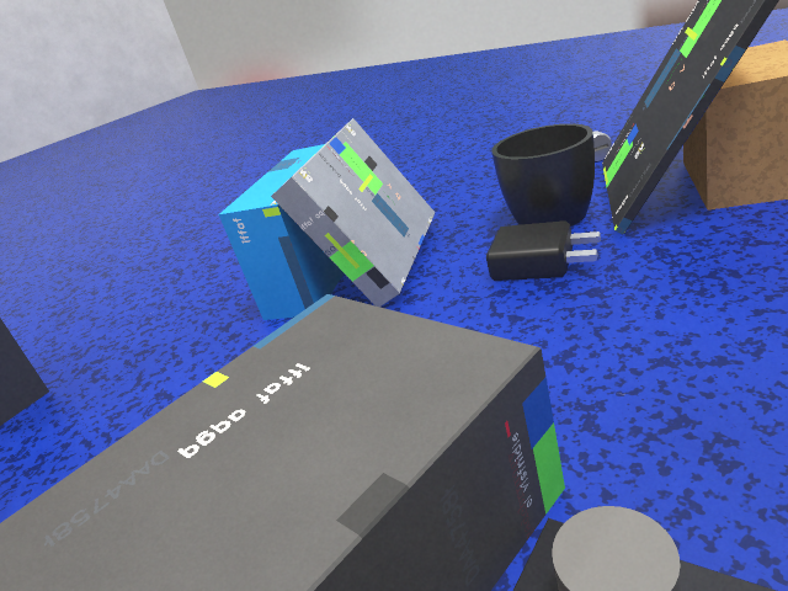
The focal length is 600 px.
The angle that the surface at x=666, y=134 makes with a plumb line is 34 degrees.
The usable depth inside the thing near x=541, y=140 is 0.05 m.
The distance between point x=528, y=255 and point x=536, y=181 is 0.06 m.
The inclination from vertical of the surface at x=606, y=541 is 90 degrees.
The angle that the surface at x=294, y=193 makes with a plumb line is 0 degrees.
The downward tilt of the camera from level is 28 degrees.
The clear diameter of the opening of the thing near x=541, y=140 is 0.06 m.
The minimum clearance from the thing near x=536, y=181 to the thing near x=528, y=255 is 0.02 m.
